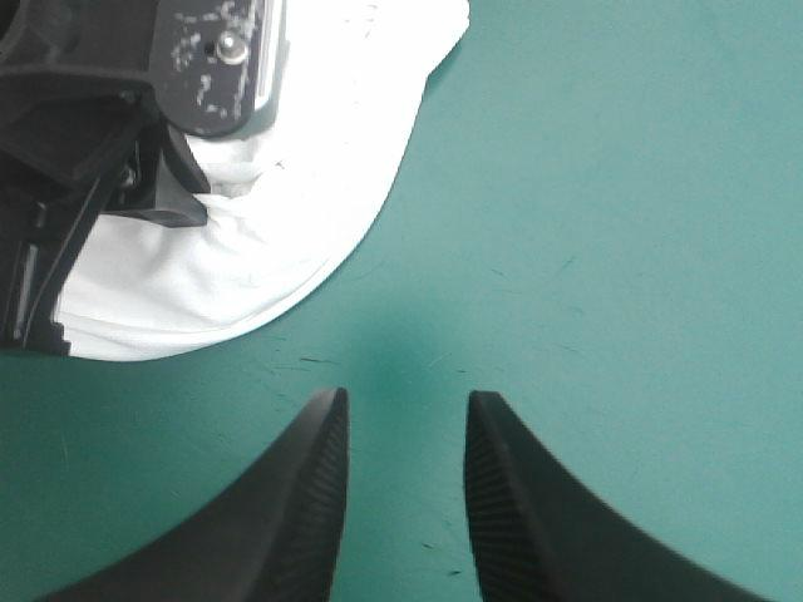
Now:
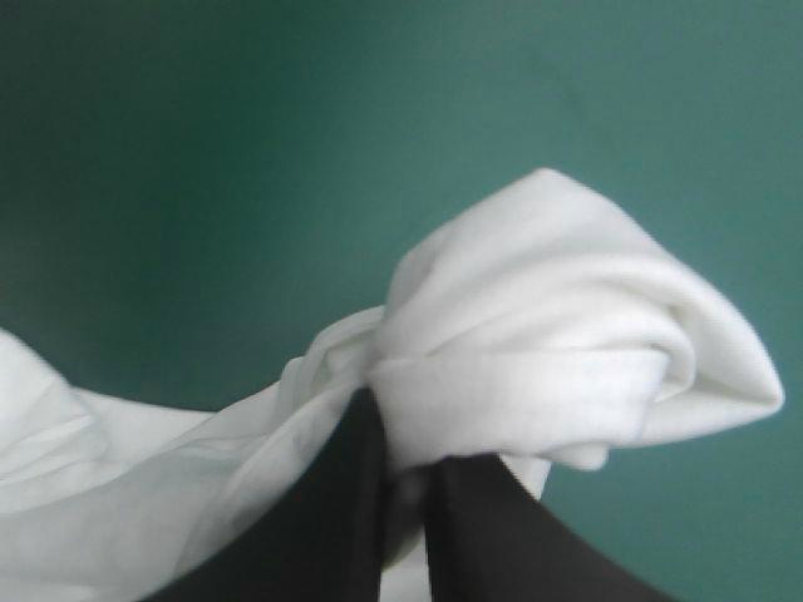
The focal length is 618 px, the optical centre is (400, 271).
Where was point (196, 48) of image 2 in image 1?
out of view
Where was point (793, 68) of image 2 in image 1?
out of view
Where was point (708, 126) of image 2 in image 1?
out of view
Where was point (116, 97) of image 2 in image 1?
out of view
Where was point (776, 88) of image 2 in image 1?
out of view
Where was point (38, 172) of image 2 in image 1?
out of view
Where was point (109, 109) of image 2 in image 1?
out of view
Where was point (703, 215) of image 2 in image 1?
out of view
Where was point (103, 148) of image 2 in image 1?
out of view
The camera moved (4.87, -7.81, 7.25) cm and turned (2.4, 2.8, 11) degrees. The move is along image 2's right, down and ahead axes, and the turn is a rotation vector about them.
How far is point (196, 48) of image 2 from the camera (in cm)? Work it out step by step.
In image 1: out of view, so can't triangulate
Depth by eye: about 28.5 cm
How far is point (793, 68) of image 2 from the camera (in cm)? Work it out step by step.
In image 1: out of view, so can't triangulate
Depth by eye: about 29.3 cm
